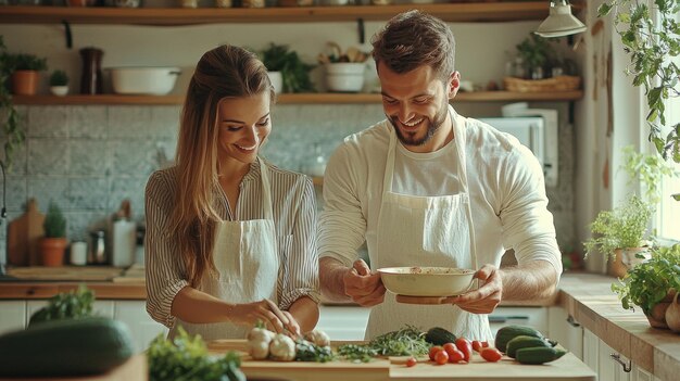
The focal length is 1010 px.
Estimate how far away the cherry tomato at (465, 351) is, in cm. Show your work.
Endpoints: (458, 338), (470, 360)
Actual size ≈ 6.2 cm
Size in pixels = sqrt((470 - 458)^2 + (360 - 338)^2) = 25 px
Depth = focal length * actual size / size in pixels = 1010 * 6.2 / 25 = 250.5 cm
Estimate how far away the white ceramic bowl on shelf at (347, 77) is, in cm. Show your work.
Endpoints: (324, 77), (364, 77)
Actual size ≈ 21.5 cm
Size in pixels = 364 - 324 = 40 px
Depth = focal length * actual size / size in pixels = 1010 * 21.5 / 40 = 542.9 cm
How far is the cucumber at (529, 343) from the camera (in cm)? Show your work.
Endpoints: (505, 352), (548, 340)
Actual size ≈ 10.9 cm
Size in pixels = sqrt((548 - 505)^2 + (352 - 340)^2) = 45 px
Depth = focal length * actual size / size in pixels = 1010 * 10.9 / 45 = 244.6 cm
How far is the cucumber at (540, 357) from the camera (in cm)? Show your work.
Endpoints: (515, 356), (566, 353)
Actual size ≈ 12.1 cm
Size in pixels = sqrt((566 - 515)^2 + (356 - 353)^2) = 51 px
Depth = focal length * actual size / size in pixels = 1010 * 12.1 / 51 = 239.6 cm
